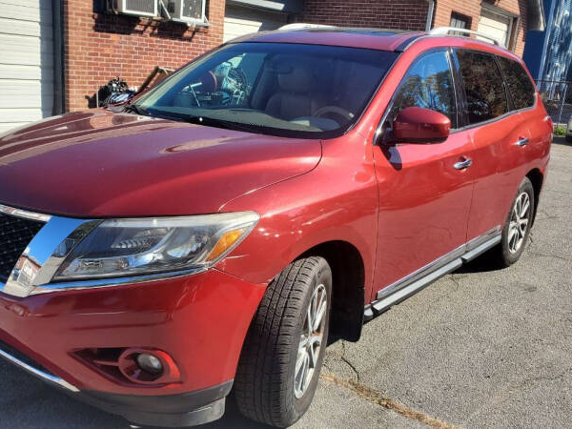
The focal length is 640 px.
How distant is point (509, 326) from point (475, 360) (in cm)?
67

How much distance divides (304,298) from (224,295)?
1.39 feet

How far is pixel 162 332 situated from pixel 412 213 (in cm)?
171

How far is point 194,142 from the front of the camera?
2905 millimetres

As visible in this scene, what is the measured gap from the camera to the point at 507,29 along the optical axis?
19.7 meters

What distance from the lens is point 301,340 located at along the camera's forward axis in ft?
9.50

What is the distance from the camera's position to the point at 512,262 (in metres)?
5.52

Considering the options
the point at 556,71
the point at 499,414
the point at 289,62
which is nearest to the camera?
the point at 499,414

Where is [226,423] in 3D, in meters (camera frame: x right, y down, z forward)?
(-0.27, 0.96, 2.93)

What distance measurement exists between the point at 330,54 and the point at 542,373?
221 cm

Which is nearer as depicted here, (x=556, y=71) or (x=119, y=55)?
(x=119, y=55)

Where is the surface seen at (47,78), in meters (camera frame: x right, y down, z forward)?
(-3.57, -2.03, 9.61)

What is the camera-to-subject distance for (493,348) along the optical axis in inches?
155

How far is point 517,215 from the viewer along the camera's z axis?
17.5ft

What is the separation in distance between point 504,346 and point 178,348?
96.4 inches

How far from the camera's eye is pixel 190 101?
12.5 ft

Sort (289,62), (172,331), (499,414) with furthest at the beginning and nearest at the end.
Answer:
(289,62)
(499,414)
(172,331)

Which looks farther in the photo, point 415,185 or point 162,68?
point 162,68

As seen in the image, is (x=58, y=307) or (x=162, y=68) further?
(x=162, y=68)

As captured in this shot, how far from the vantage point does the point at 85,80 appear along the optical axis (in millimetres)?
9656

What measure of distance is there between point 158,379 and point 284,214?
785 mm

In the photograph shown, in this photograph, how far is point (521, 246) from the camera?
563 cm

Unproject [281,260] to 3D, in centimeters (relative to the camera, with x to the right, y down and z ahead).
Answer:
(-2, 18, 255)
